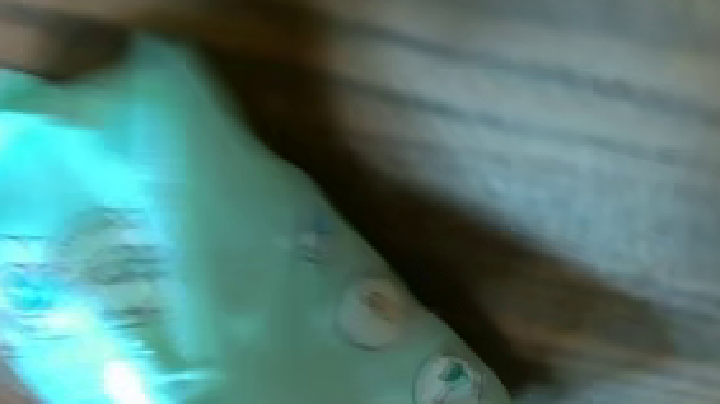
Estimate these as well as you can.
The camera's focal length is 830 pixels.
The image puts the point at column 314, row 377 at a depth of 0.124 m.
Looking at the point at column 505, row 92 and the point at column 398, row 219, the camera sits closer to the point at column 505, row 92.
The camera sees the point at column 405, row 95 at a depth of 0.126 m.
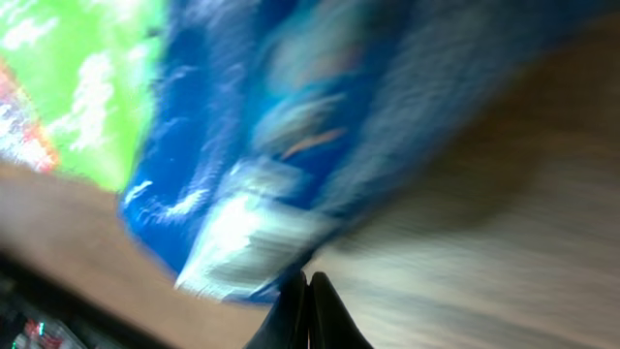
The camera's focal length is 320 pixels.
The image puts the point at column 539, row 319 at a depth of 0.084 m.
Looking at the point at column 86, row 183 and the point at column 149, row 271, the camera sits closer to the point at column 86, row 183.
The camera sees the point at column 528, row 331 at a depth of 0.088 m.
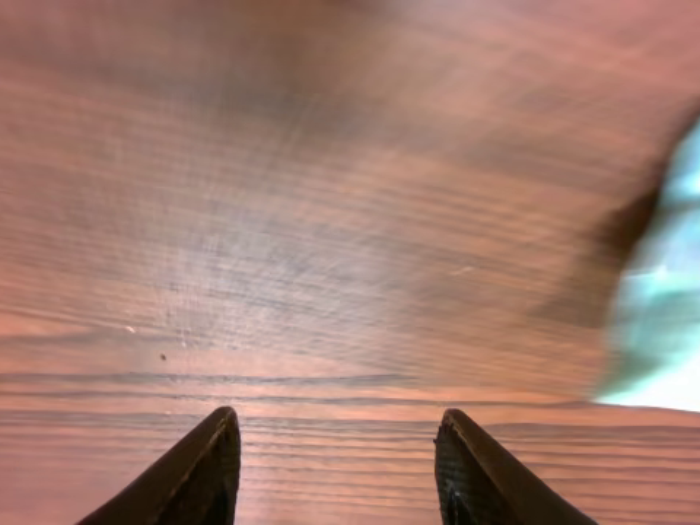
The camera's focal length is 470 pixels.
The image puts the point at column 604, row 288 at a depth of 0.156 m.
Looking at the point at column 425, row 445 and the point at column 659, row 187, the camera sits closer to the point at column 659, row 187.
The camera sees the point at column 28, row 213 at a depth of 0.129 m.
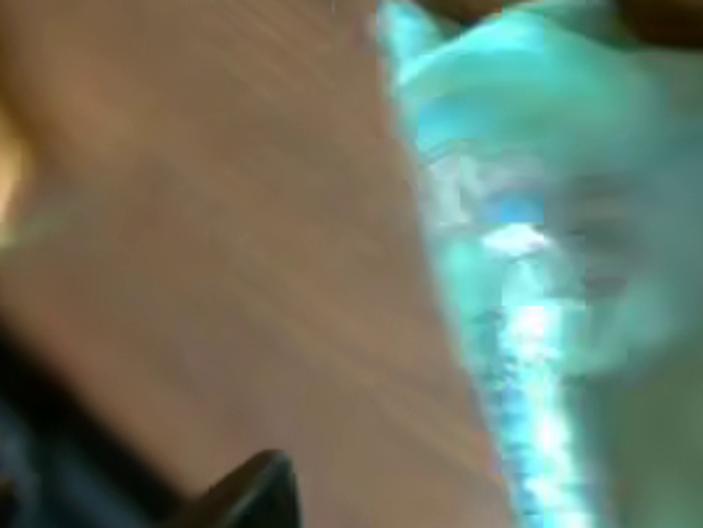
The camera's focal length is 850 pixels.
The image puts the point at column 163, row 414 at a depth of 0.373 m.
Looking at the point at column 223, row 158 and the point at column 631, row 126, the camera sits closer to the point at column 631, row 126.
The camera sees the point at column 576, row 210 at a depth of 0.106 m.
